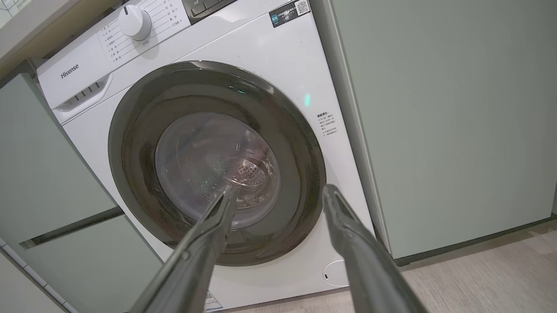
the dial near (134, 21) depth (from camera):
38.6cm
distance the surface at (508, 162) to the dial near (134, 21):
82.7cm
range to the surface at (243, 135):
46.5cm
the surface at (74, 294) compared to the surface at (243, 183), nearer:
the surface at (243, 183)
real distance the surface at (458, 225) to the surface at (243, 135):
57.2cm
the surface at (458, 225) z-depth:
51.7cm
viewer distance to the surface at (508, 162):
45.2cm
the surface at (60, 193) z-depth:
56.1cm
